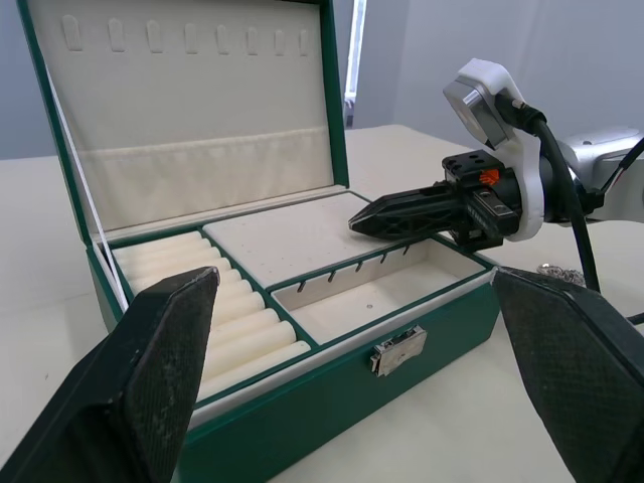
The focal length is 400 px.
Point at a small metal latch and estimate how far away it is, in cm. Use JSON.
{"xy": [400, 347], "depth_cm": 19.9}
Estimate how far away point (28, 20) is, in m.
0.220
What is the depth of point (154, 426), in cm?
6.3
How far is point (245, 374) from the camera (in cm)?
17.3
